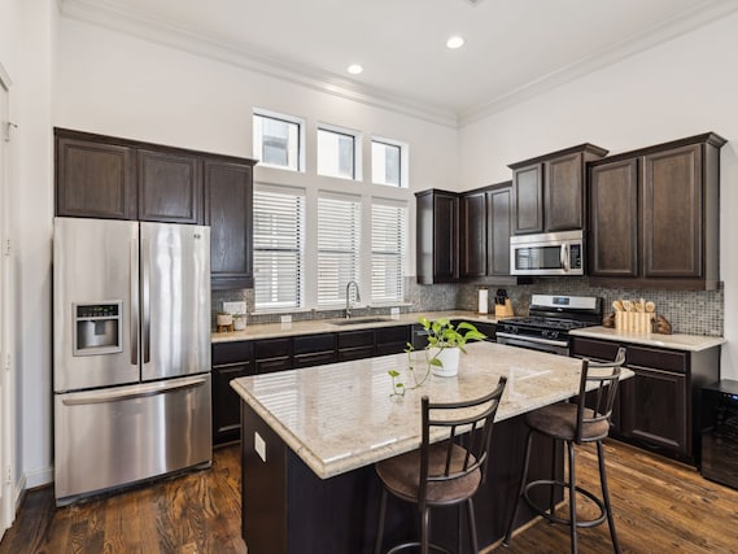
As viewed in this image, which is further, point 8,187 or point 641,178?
point 641,178

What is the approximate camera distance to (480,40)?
3.96 m

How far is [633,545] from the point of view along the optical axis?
88.3 inches

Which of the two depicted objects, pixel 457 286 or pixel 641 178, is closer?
pixel 641 178

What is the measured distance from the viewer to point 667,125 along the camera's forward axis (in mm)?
3836

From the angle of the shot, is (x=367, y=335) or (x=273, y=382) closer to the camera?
(x=273, y=382)

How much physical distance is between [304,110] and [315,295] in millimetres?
2130

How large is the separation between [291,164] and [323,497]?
375cm

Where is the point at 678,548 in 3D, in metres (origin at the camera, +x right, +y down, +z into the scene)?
(1.69, 1.48, 2.23)

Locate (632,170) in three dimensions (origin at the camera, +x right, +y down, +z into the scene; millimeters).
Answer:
(2380, -964, 3697)

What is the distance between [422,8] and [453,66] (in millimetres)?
1121

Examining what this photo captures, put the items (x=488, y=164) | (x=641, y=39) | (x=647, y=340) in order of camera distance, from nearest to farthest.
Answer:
(x=647, y=340) < (x=641, y=39) < (x=488, y=164)

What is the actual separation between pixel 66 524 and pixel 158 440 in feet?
2.16

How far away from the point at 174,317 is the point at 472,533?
7.76 feet

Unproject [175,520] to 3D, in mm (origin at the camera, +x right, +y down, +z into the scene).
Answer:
(-1190, 1498, 2383)

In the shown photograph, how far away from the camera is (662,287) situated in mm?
3551

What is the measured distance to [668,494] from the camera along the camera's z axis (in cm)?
277

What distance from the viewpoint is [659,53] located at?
388 cm

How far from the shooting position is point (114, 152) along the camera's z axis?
3053 mm

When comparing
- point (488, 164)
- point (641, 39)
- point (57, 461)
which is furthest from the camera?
point (488, 164)

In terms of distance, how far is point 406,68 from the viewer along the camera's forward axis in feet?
14.7

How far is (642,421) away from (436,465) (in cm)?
267

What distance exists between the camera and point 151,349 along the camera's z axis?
2787mm
